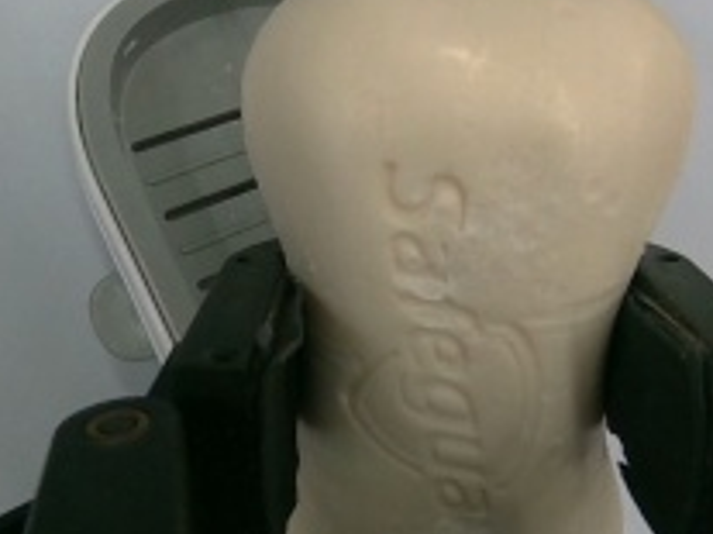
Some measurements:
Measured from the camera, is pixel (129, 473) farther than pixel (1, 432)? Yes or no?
no
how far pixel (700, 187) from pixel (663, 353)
approx. 16.1 centimeters
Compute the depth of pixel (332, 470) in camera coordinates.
approx. 8.8 centimeters
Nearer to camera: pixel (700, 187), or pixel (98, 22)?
pixel (98, 22)
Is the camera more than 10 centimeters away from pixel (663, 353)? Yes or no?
no
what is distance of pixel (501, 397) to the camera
approx. 7.9 centimeters
